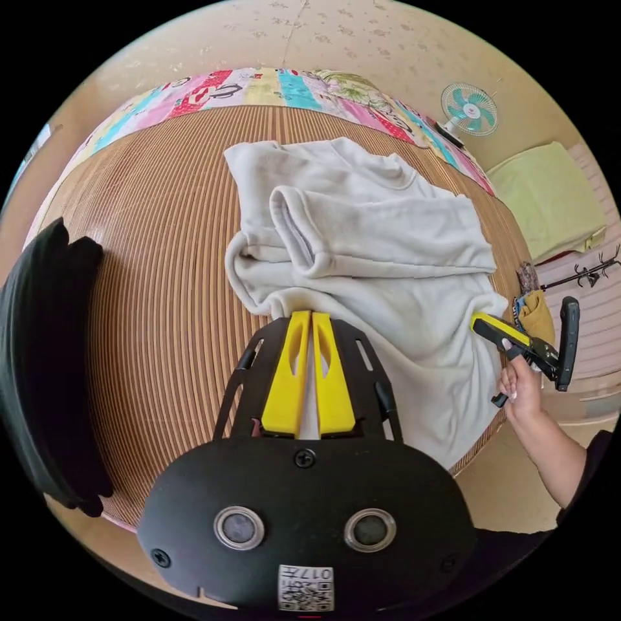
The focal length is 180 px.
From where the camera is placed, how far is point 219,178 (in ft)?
0.628

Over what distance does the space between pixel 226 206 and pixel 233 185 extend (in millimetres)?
40

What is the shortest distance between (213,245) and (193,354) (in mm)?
118

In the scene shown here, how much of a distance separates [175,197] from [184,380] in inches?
9.24

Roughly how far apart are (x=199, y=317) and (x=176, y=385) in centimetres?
7.5

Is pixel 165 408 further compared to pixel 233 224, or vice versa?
pixel 233 224

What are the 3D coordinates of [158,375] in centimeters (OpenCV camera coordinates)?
(-16.4, 6.2, 14.3)

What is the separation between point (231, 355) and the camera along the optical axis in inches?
6.49

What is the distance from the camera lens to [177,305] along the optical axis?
0.522ft

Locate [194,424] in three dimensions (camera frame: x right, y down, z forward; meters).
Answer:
(-0.124, 0.111, 0.144)

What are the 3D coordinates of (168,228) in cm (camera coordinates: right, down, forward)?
(-18.1, -10.9, 16.6)

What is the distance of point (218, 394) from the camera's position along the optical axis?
0.154 m

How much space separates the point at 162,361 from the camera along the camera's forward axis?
148 millimetres

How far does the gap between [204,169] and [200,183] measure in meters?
0.035

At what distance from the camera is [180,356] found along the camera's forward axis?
0.153 meters

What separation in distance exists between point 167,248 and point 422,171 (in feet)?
1.759

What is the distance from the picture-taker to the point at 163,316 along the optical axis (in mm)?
154

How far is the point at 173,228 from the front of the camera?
0.168 meters

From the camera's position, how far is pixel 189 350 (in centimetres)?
15.8
